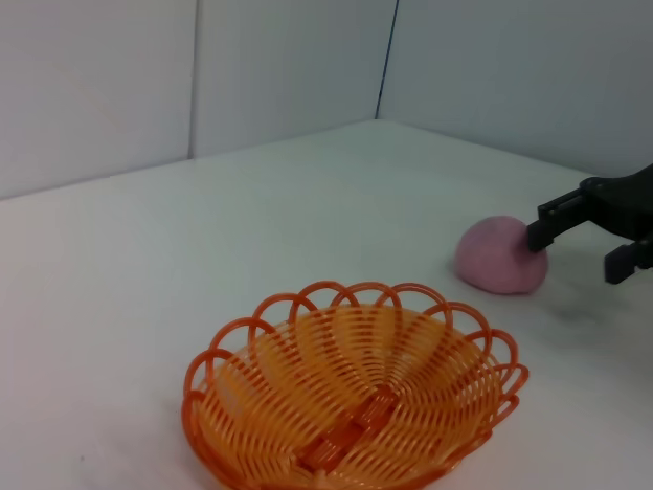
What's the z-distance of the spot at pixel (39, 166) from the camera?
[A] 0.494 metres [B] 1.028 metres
A

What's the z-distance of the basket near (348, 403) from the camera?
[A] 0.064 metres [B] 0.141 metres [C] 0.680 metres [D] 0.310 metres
D

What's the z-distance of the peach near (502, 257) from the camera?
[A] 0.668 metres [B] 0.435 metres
B

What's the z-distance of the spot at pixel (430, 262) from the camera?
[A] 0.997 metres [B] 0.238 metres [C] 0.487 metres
C

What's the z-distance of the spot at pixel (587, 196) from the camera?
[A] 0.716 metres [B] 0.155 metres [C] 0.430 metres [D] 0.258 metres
C

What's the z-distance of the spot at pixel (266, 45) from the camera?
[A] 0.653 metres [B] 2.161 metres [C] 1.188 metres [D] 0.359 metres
A

